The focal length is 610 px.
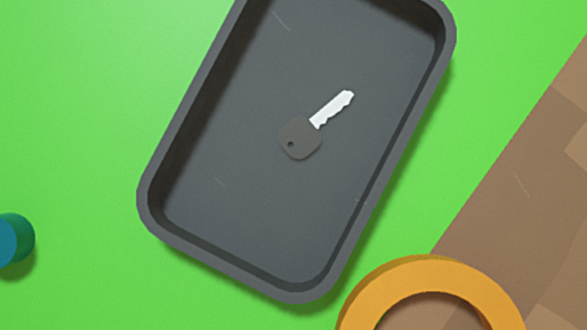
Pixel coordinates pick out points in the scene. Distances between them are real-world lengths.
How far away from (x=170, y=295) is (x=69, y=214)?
0.078 metres

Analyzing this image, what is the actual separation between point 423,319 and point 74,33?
273 millimetres

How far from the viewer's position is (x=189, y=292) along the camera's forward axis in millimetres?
370

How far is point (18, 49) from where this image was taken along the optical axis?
0.372 metres

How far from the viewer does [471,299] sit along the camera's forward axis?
34.3 centimetres

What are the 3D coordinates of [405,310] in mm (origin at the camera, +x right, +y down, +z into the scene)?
(68, 88, 367)

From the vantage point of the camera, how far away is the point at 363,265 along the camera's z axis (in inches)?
14.53

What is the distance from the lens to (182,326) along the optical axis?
0.370 metres

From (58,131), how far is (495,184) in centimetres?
26.6

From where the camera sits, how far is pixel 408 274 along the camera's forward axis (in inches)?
13.53

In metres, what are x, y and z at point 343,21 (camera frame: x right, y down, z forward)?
(0.030, -0.088, 0.367)

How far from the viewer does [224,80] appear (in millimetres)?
368

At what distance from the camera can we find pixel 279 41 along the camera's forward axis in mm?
368
